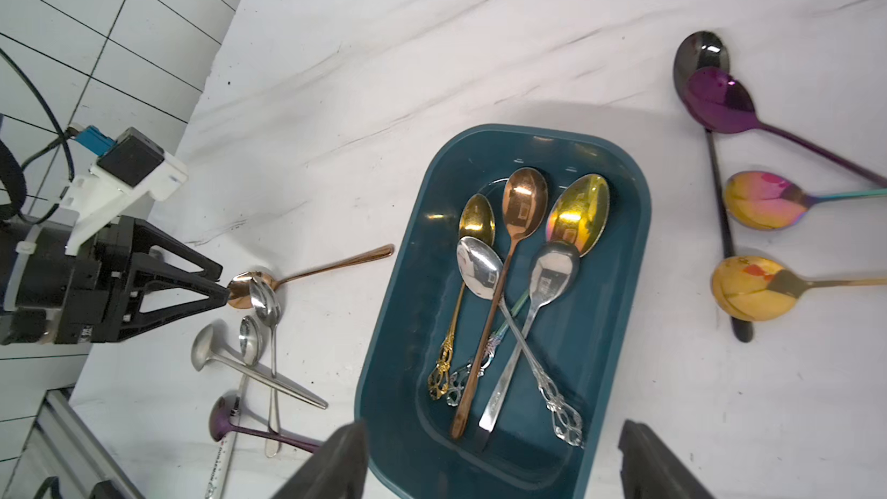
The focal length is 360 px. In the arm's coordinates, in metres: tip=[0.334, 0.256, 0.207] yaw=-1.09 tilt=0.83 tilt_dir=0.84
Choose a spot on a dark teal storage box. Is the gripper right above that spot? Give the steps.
Dark teal storage box: pixel (494, 485)
Spot straight below the gripper: (584, 390)
Error right in the picture ~ -0.066 m
Error up in the picture ~ -0.061 m
Picture right, in the arm's axes = (cos(yaw), sin(yaw)) = (cos(-1.09), sin(-1.09)) = (0.462, -0.887)
Picture up, in the arm's axes = (-sin(yaw), cos(yaw)) = (0.887, 0.462)
Move = error right * picture right + error up * picture up = -0.066 * (0.462, -0.887) + (-0.061) * (0.887, 0.462) = (-0.085, 0.030) m
New position = tip + move = (0.334, 0.256) + (-0.085, 0.030) = (0.249, 0.286) m
Length of the move = sqrt((-0.085)**2 + 0.030**2) = 0.090 m
Lined up (within 0.02 m)? 0.090 >= 0.02, so no
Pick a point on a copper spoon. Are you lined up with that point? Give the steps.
Copper spoon: pixel (327, 266)
Spot straight below the gripper: (584, 390)
Error right in the picture ~ -0.261 m
Error up in the picture ~ 0.106 m
Picture right, in the arm's axes = (cos(yaw), sin(yaw)) = (cos(-1.09), sin(-1.09)) = (0.462, -0.887)
Picture up, in the arm's axes = (-sin(yaw), cos(yaw)) = (0.887, 0.462)
Move = error right * picture right + error up * picture up = -0.261 * (0.462, -0.887) + 0.106 * (0.887, 0.462) = (-0.027, 0.280) m
New position = tip + move = (0.334, 0.256) + (-0.027, 0.280) = (0.307, 0.536) m
Length of the move = sqrt((-0.027)**2 + 0.280**2) = 0.281 m
Lined up (within 0.02 m)? 0.281 >= 0.02, so no
